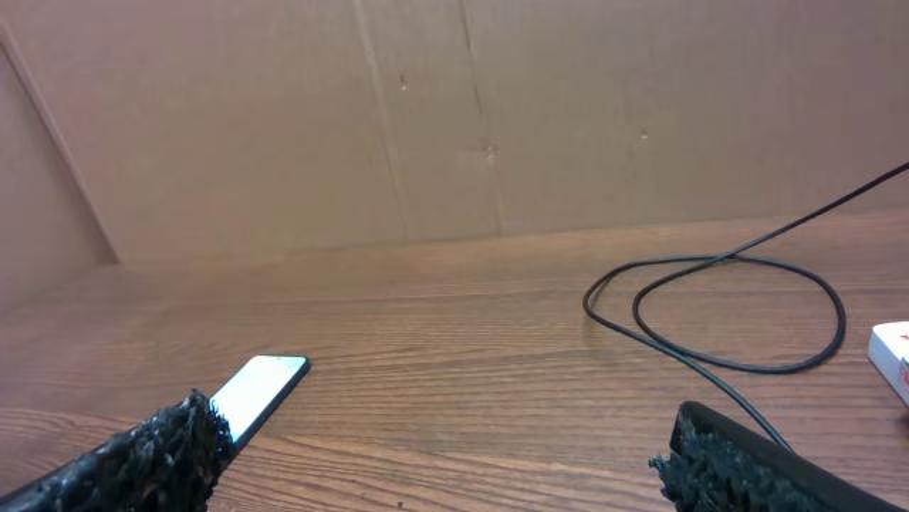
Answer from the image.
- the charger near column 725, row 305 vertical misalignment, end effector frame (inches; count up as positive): -6
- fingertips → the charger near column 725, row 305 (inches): 16
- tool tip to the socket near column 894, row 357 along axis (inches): 7
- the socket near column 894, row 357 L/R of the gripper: right
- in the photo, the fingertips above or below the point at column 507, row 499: above
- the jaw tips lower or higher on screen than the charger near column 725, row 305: lower
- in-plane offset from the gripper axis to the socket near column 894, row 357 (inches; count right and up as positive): 11, -4
